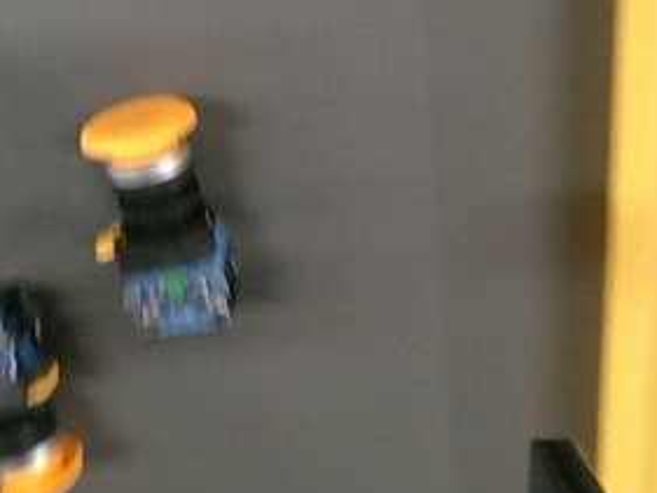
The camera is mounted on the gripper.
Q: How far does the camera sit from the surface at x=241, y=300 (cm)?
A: Roughly 34.4 cm.
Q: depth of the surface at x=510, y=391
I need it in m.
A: 0.360 m, roughly.
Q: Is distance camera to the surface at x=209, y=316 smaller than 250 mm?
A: No
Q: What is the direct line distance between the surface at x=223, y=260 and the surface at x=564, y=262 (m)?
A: 0.124 m
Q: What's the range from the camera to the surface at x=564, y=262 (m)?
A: Estimated at 0.335 m.
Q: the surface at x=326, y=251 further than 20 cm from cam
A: Yes
